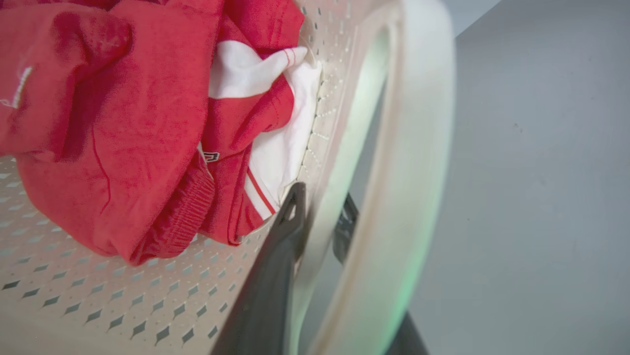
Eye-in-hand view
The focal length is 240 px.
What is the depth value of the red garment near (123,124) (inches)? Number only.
6.6
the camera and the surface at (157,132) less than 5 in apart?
no
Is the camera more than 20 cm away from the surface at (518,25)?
yes
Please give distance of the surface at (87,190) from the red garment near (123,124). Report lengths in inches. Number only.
2.2
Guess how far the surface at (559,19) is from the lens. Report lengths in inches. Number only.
14.8
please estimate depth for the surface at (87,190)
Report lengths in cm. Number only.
17.0
